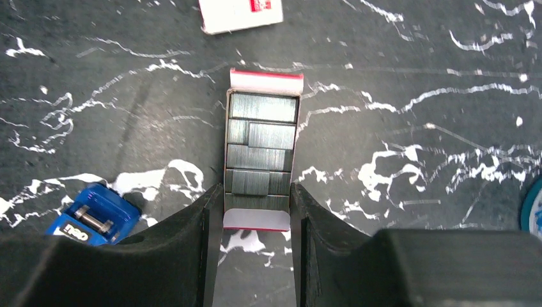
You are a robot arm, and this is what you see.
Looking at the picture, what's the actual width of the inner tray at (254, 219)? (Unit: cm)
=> Around 3.5 centimetres across.
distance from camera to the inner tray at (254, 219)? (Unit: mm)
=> 147 millimetres or so.
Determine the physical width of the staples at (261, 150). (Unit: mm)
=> I'd estimate 10 millimetres.
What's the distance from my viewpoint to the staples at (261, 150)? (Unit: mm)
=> The depth is 140 millimetres.
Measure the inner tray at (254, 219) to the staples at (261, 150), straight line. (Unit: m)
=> My estimate is 0.037 metres.
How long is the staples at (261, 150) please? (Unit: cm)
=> 2.8 centimetres end to end.
